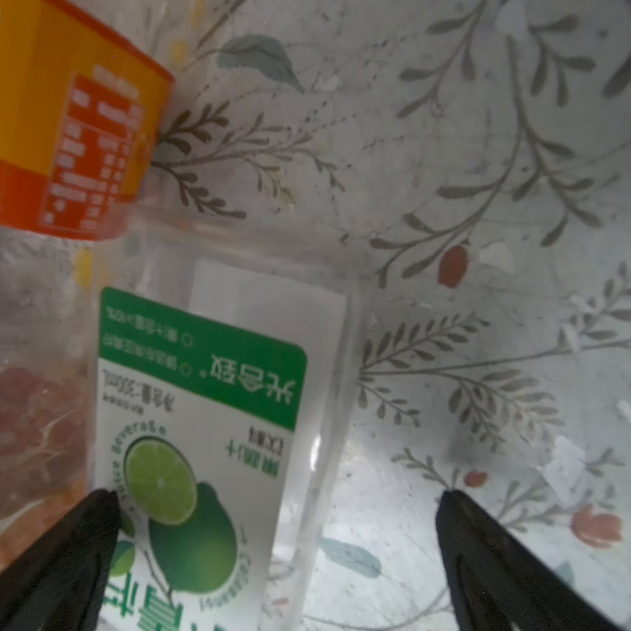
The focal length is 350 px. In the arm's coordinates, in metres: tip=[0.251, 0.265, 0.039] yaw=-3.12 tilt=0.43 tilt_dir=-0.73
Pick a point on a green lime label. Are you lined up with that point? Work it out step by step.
Green lime label: at (236, 366)
Where the gripper would land: (276, 510)
Error right in the image ≈ -0.004 m
Error up in the image ≈ 0.042 m
Image right, in the arm's axes = (cos(yaw), sin(yaw)) = (cos(-3.12), sin(-3.12)) = (-1.000, -0.022)
Image up, in the arm's axes = (-sin(yaw), cos(yaw)) = (0.022, -1.000)
Move = error right * image right + error up * image up = -0.004 * (-1.000, -0.022) + 0.042 * (0.022, -1.000) = (0.005, -0.042) m
Target = tip + move = (0.251, 0.265) + (0.005, -0.042) = (0.256, 0.223) m
Distance to move = sqrt(0.005^2 + (-0.042)^2) = 0.042 m
Lined up (within 0.02 m)? 0.042 >= 0.02, so no
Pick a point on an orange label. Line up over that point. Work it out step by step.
Orange label: at (12, 101)
Where the gripper would land: (276, 510)
Error right in the image ≈ -0.042 m
Error up in the image ≈ 0.090 m
Image right, in the arm's axes = (cos(yaw), sin(yaw)) = (cos(-3.12), sin(-3.12)) = (-1.000, -0.022)
Image up, in the arm's axes = (-sin(yaw), cos(yaw)) = (0.022, -1.000)
Move = error right * image right + error up * image up = -0.042 * (-1.000, -0.022) + 0.090 * (0.022, -1.000) = (0.044, -0.089) m
Target = tip + move = (0.251, 0.265) + (0.044, -0.089) = (0.295, 0.176) m
Distance to move = sqrt(0.044^2 + (-0.089)^2) = 0.099 m
Lined up before moving (within 0.02 m)? 0.099 >= 0.02, so no
